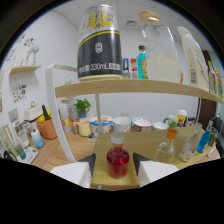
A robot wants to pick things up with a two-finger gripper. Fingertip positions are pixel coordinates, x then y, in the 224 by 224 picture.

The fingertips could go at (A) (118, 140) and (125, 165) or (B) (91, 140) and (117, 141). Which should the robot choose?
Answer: A

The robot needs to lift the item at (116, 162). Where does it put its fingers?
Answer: [[100, 157], [135, 146]]

